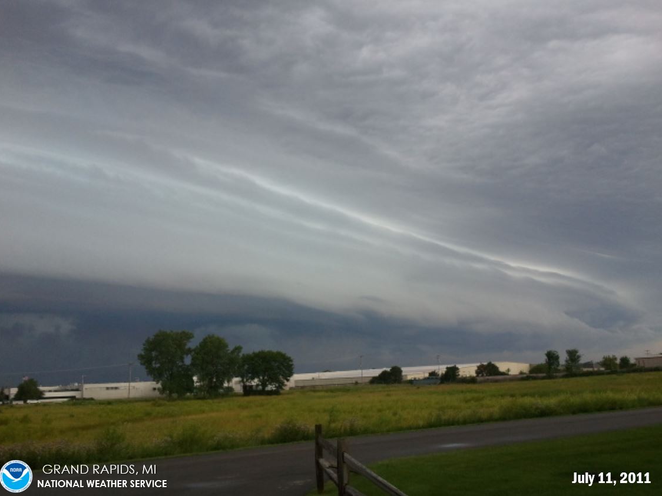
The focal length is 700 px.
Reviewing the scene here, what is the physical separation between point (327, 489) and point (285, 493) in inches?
34.9

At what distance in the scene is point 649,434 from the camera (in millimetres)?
19858

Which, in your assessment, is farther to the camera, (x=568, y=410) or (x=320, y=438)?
(x=568, y=410)

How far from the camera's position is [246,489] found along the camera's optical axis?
15176 millimetres

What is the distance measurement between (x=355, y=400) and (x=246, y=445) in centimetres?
4474

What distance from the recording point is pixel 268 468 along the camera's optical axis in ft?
61.6

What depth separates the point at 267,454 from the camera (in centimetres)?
2257

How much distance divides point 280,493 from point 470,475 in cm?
395

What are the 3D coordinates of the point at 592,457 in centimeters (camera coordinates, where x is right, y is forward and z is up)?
(585, 1572, -469)

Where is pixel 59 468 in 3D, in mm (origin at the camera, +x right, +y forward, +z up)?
(-8201, 21204, -6650)

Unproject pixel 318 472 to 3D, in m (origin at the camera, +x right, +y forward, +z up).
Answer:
(-0.25, 14.69, -4.69)

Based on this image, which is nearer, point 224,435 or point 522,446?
point 522,446

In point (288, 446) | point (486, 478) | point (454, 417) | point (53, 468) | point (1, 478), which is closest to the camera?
point (486, 478)

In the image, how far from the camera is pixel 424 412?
39.1m

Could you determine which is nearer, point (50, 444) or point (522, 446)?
point (522, 446)

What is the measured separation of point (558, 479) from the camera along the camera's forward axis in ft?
43.3

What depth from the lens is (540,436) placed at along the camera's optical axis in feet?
75.2

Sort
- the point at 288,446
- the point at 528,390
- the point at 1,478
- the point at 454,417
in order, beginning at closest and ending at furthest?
the point at 1,478
the point at 288,446
the point at 454,417
the point at 528,390

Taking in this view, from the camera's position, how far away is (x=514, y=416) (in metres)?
34.4

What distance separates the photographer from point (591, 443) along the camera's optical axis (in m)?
18.5

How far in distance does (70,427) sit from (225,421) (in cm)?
1283

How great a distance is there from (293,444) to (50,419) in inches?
1561

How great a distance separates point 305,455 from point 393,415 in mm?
16615
